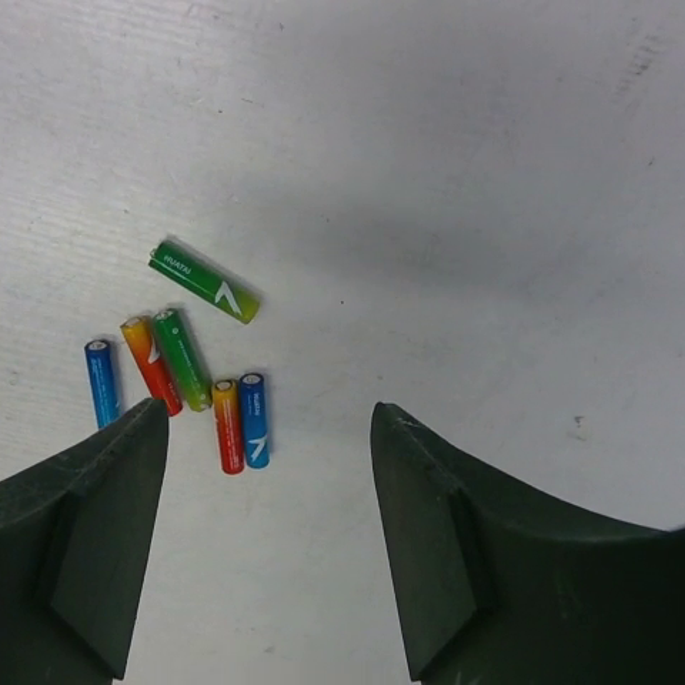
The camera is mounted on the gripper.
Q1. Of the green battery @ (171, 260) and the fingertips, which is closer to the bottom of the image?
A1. The fingertips

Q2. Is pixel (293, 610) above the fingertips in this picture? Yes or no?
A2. No

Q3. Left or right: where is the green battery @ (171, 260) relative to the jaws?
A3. Left!

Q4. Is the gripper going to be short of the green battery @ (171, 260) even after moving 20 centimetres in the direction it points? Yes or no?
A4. no

